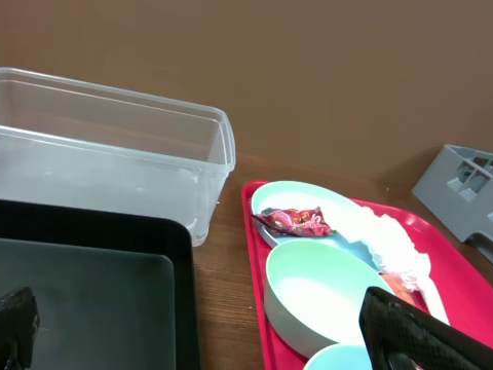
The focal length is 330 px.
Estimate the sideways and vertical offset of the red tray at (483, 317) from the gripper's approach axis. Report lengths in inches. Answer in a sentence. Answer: In the tool frame, pointing the fingers straight at the red tray at (483, 317) calls for a shift of 12.3 in to the right and 8.6 in down.
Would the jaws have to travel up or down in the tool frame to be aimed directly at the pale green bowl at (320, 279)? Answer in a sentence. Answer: For pointing at the pale green bowl at (320, 279), the required vertical shift in the tool frame is down.
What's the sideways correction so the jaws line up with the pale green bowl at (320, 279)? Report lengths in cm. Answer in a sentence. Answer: The side offset from the fingertips to the pale green bowl at (320, 279) works out to 12.3 cm to the right.
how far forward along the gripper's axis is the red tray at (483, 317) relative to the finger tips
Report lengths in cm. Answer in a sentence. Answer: Projected onto the approach axis, the distance from the fingertips to the red tray at (483, 317) comes to 19.4 cm.
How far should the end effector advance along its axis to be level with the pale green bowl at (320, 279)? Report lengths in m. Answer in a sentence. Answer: The approach-axis offset between the TCP and the pale green bowl at (320, 279) is 0.196 m.
